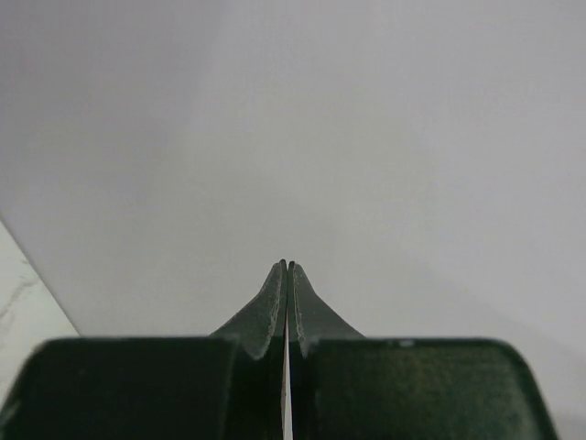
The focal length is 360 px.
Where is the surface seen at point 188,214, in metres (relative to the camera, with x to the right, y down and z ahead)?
(-0.155, -0.010, 0.537)

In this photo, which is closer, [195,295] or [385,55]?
[385,55]

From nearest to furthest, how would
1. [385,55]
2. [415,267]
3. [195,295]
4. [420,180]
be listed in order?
1. [385,55]
2. [420,180]
3. [415,267]
4. [195,295]

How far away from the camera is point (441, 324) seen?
527 mm

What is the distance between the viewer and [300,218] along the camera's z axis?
51.5 centimetres

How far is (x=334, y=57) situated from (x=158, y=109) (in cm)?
25.0

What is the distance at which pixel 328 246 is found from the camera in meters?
0.52

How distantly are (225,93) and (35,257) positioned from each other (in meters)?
0.43

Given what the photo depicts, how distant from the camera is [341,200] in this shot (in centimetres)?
49.8

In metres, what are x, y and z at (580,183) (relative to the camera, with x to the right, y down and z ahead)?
(0.364, -0.046, 0.444)

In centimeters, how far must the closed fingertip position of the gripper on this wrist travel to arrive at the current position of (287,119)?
36.3

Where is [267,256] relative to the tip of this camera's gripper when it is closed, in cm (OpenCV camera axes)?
(-3.4, 3.2, 39.0)

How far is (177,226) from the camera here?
0.55 m

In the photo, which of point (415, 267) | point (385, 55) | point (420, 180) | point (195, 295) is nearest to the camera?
point (385, 55)

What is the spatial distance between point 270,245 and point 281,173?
0.11 metres

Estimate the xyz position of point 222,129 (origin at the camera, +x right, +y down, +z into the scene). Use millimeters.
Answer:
(-96, -126, 494)

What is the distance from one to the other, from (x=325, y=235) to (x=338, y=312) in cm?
12.5

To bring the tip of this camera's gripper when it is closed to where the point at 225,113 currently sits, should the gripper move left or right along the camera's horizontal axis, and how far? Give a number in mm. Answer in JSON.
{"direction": "left", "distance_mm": 88}

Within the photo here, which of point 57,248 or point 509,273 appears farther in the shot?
point 57,248

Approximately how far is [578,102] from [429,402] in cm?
53.5

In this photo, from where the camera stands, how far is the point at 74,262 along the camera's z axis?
59.3 centimetres

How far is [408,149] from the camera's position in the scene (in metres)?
0.47

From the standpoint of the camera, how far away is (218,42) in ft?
1.51

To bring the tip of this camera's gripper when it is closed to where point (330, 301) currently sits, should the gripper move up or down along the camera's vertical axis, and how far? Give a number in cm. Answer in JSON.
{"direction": "down", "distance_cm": 10.1}

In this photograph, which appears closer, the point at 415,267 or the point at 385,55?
the point at 385,55

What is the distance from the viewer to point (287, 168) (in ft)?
1.63

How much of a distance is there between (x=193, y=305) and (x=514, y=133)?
52.2cm
